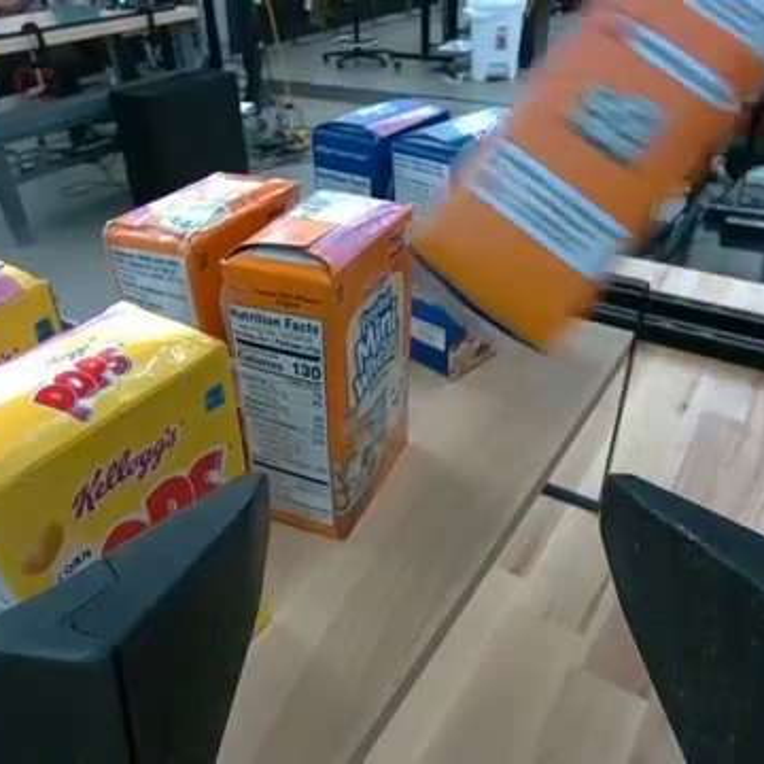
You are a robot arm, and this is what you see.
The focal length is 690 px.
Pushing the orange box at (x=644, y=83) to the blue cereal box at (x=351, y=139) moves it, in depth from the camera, farther
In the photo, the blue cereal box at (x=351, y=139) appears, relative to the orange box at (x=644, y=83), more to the left.
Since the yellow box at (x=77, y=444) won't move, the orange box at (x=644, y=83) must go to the left in the image to meet it.
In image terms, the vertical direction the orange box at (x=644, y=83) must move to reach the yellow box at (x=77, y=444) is down.
